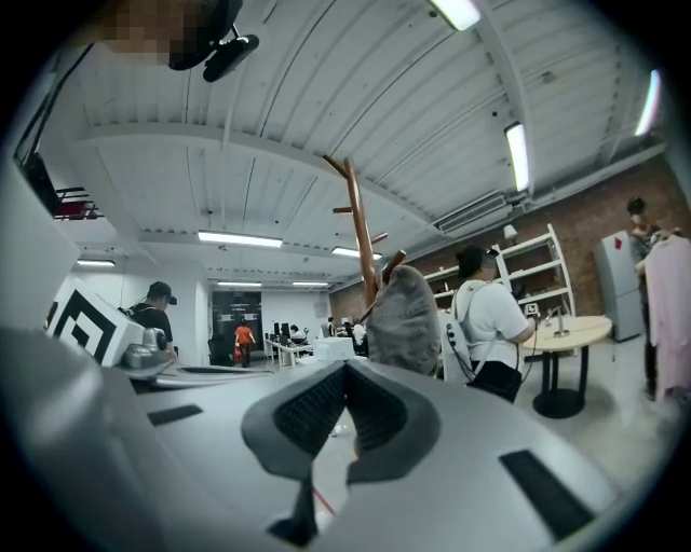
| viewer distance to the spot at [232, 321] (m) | 3.91 |
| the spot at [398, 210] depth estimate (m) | 2.26 |
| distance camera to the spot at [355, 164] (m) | 1.60 |
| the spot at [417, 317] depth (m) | 0.21 |
